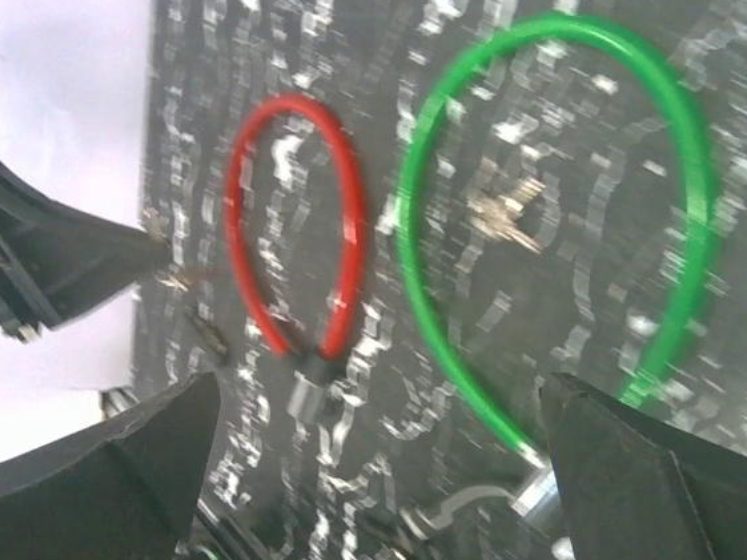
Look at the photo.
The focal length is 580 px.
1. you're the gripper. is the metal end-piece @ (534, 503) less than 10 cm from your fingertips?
no
